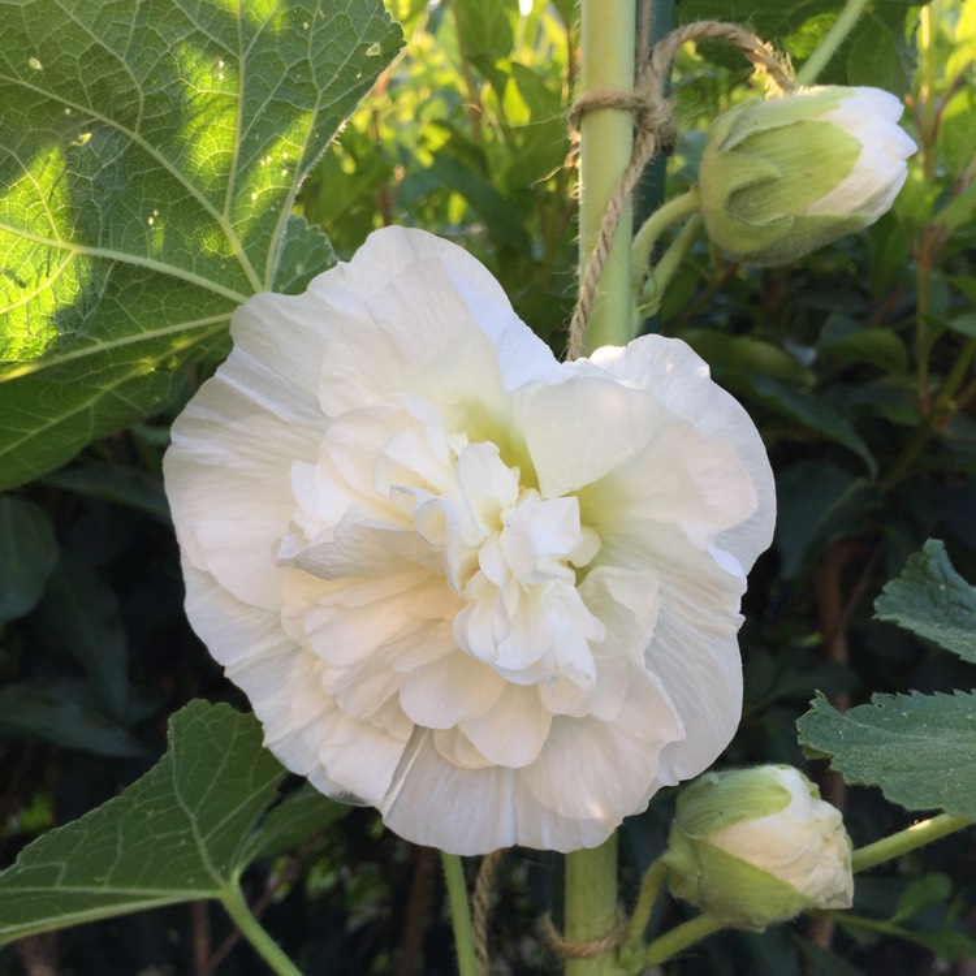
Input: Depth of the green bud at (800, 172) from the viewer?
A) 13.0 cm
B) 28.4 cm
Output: B
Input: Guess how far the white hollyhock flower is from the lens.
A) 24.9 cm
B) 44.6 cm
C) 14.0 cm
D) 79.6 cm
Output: A
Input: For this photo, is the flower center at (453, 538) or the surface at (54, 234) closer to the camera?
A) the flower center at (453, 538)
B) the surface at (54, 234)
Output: A
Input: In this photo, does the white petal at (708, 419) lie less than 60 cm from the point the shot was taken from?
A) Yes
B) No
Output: A
